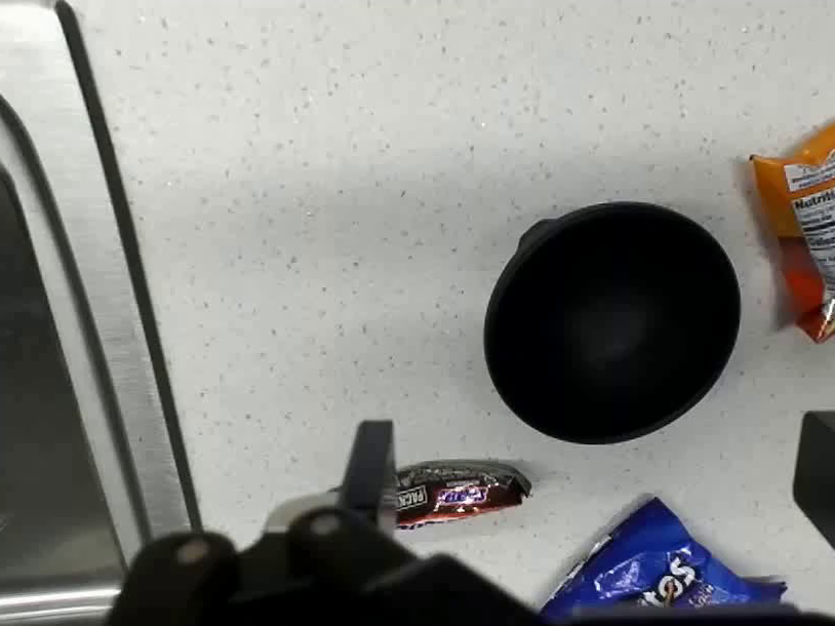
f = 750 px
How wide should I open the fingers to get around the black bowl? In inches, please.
The physical width of the black bowl comes out to 4.7 inches.
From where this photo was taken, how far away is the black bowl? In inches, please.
The depth of the black bowl is 14.8 inches.
